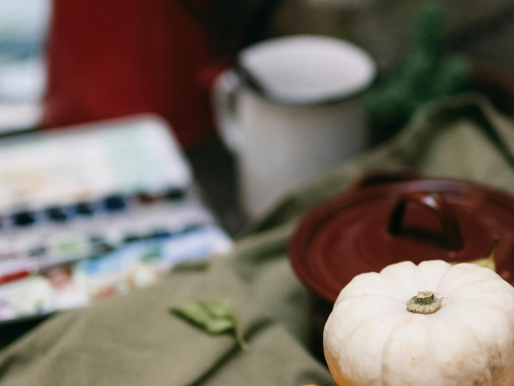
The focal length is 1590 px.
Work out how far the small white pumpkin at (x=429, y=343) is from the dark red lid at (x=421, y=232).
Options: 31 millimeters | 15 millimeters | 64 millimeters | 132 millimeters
132 millimeters
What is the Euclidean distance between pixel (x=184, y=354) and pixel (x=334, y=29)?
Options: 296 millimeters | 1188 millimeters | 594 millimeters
296 millimeters
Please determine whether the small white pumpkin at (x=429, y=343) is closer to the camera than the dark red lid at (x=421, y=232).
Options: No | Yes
Yes
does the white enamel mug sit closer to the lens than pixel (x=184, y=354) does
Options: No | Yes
No
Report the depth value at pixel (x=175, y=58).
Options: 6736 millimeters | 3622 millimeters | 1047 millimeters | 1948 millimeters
1047 millimeters
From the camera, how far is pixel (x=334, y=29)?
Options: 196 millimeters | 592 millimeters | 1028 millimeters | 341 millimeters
1028 millimeters
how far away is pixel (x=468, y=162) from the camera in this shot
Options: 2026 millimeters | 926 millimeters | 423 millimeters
926 millimeters
